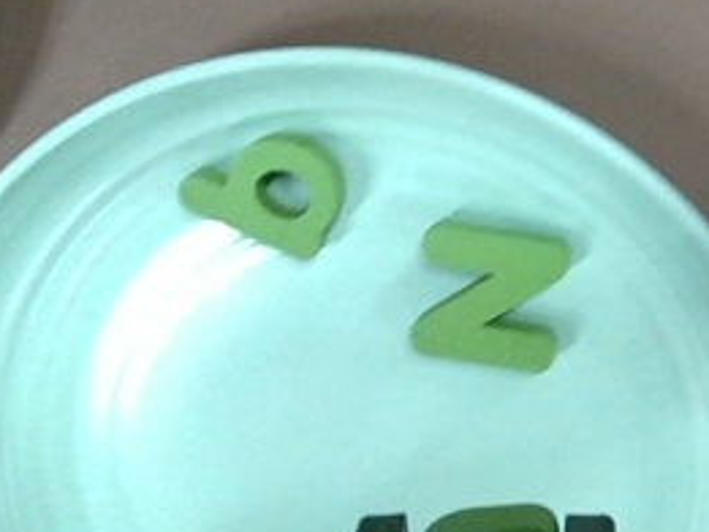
(1) Identify whichever of the spot at (346,207) and the spot at (702,259) lies farther from the camera.
Solution: The spot at (346,207).
(2) Checking: how far is the spot at (232,321) from my camera right now?
Solution: About 0.252 meters.
(3) What's the distance to the spot at (365,302) from the camera position?
Solution: About 0.244 meters.
(4) Camera distance of the spot at (476,457)?
Solution: About 0.248 meters.
(5) Where along the depth axis is the spot at (683,451), counting from the camera?
Solution: About 0.231 meters.
(6) Along the viewing direction, how far away is the spot at (343,264)?
Solution: About 0.242 meters.
(7) Estimate the true distance between the spot at (346,207) and the spot at (343,264).
Solution: About 0.013 meters.
(8) Determine the distance from the spot at (476,457) to the spot at (232,321).
Solution: About 0.064 meters.
